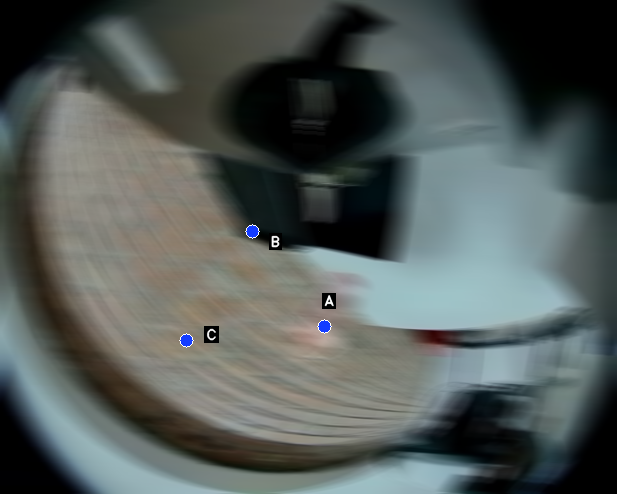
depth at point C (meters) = 0.259
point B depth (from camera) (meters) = 0.256
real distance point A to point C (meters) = 0.340
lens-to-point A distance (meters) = 0.238
